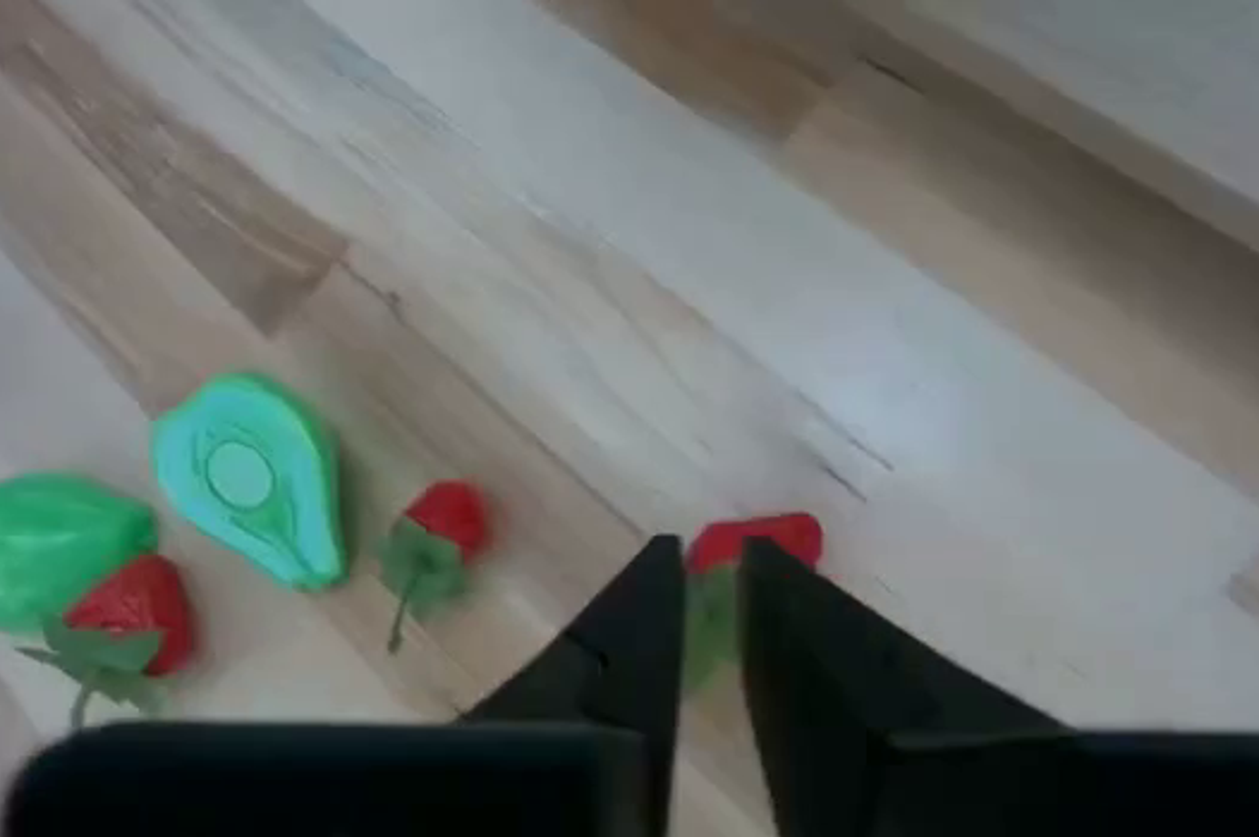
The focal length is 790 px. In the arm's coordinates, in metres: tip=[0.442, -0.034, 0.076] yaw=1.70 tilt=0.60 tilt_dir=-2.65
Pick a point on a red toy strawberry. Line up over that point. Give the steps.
Red toy strawberry: at (436, 539)
Where the gripper would land: (766, 581)
Offset right in the picture ≈ -0.079 m
Offset up in the picture ≈ 0.010 m
Picture right, in the arm's axes = (cos(yaw), sin(yaw)) = (cos(1.70), sin(1.70)) = (-0.129, 0.992)
Picture up, in the arm's axes = (-sin(yaw), cos(yaw)) = (-0.992, -0.129)
Move = offset right × picture right + offset up × picture up = -0.079 × (-0.129, 0.992) + 0.010 × (-0.992, -0.129) = (0.000, -0.080) m
Goal = tip + move = (0.442, -0.034) + (0.000, -0.080) = (0.442, -0.114) m
Distance to move = √(0.000² + (-0.080)²) = 0.080 m
Lined up before the move (within 0.02 m)? 0.080 ≥ 0.02, so no
